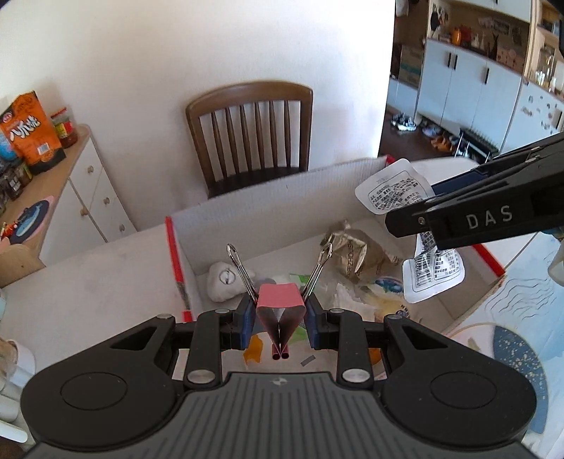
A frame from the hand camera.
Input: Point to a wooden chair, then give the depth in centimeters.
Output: (x=253, y=134), 95.1 cm
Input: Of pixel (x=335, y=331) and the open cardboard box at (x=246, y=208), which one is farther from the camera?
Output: the open cardboard box at (x=246, y=208)
